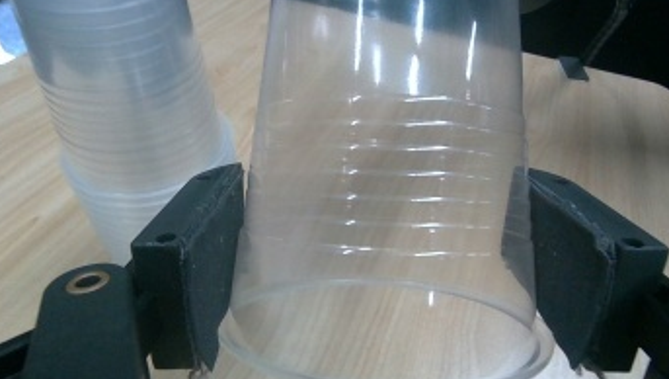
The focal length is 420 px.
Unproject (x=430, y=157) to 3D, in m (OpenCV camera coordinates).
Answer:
(0.015, -0.005, 0.067)

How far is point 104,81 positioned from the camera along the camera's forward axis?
0.137 m

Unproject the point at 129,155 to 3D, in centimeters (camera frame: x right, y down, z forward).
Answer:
(-7.5, -1.2, 15.4)

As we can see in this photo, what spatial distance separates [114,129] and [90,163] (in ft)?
0.065

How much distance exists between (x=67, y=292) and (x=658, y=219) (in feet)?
1.143

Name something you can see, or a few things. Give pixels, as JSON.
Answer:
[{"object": "single clear plastic cup", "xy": [393, 204]}]

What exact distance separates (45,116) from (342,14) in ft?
1.203

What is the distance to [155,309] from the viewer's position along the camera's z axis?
0.071m

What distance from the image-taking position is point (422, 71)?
0.067 metres

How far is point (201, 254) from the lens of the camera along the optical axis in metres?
0.076

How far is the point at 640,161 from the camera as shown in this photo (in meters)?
0.334

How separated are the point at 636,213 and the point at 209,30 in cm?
43.5

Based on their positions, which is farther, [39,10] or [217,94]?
[217,94]

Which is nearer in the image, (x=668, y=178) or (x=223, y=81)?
(x=668, y=178)

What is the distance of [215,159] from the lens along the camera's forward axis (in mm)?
180

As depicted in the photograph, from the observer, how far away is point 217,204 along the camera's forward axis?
0.280 feet

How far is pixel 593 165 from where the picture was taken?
0.328 m

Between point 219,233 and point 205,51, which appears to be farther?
point 205,51
